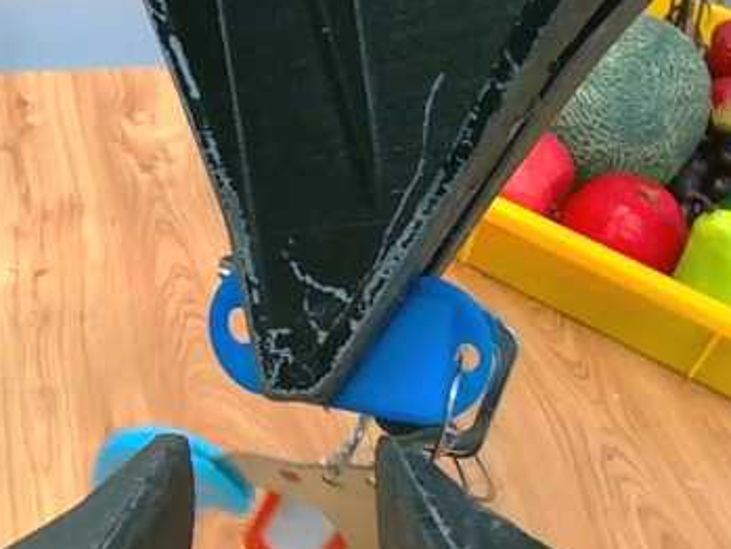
Which is the more faraway one, the blue key tag at x=403, y=363 or the point at x=518, y=522?
A) the point at x=518, y=522
B) the blue key tag at x=403, y=363
A
Find the depth of the point at x=139, y=24.
A) 1.337 metres
B) 2.480 metres
C) 0.388 metres
D) 0.721 metres
D
Can you tell how far the point at x=401, y=242 is from the camera?
A) 0.027 metres
B) 0.058 metres
C) 0.124 metres
C
what is distance of the point at x=82, y=300 to the camera
A) 0.302 metres
B) 0.501 metres
B
What's the distance to the point at x=290, y=323 from the camera position?
A) 0.136 metres
B) 0.074 metres
C) 0.455 metres
D) 0.249 metres
A
Would you say the point at x=313, y=319 lies more than 0.19 metres from where the camera is?
A) Yes
B) No
B
